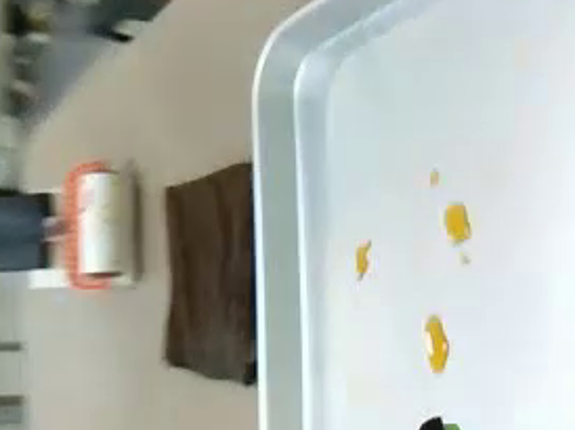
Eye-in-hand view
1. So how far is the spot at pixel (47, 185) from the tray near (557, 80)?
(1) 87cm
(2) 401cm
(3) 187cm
1
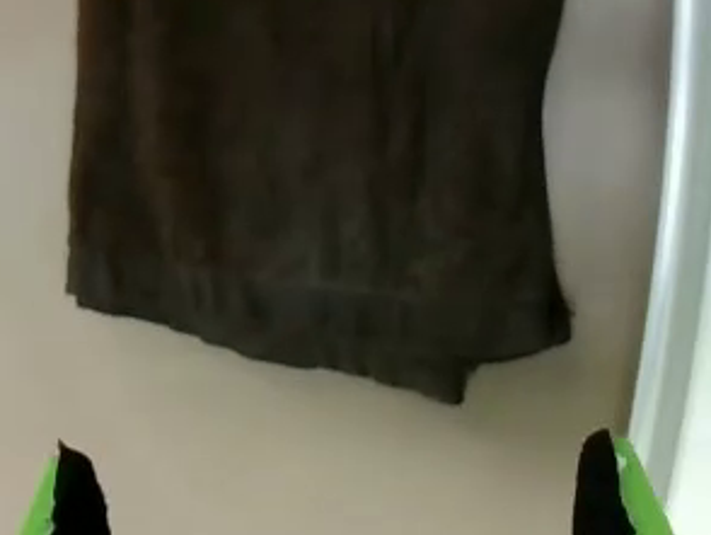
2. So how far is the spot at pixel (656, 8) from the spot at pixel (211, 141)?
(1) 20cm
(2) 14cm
2
